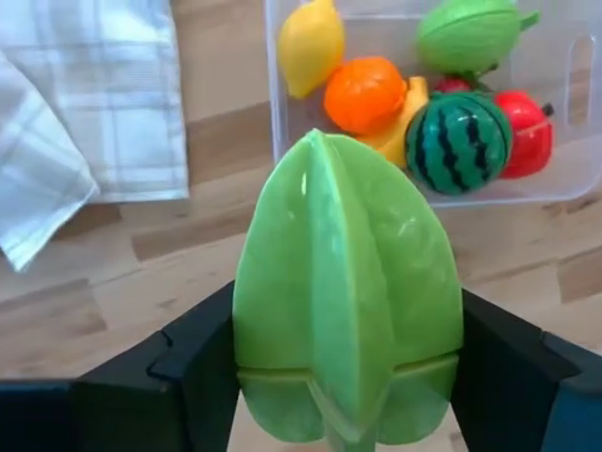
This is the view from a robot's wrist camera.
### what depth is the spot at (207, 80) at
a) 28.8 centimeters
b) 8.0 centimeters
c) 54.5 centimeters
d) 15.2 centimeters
a)

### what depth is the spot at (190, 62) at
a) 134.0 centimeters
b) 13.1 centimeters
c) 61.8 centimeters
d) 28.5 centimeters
d)

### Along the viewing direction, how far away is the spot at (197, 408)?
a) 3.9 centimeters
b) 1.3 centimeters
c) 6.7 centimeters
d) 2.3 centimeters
c)

